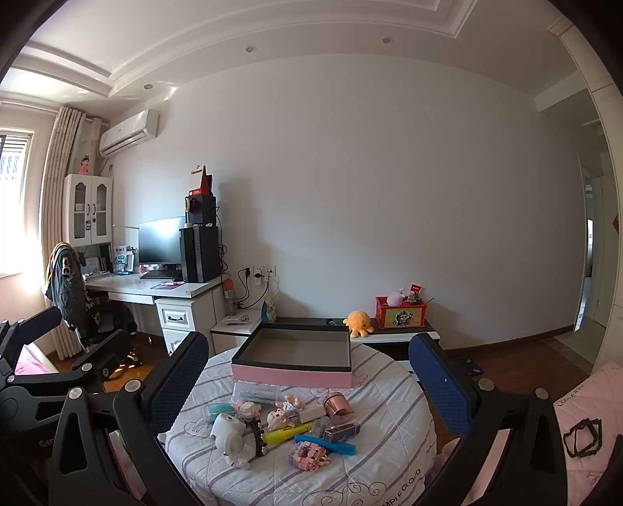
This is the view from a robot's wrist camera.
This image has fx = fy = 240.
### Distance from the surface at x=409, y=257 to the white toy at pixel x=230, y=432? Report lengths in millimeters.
Roughly 1645 mm.

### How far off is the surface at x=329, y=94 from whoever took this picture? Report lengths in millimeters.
Roughly 1550 mm.

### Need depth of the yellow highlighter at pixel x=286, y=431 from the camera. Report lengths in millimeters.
Roughly 347 mm.

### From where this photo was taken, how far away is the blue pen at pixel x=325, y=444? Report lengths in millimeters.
Roughly 311 mm.

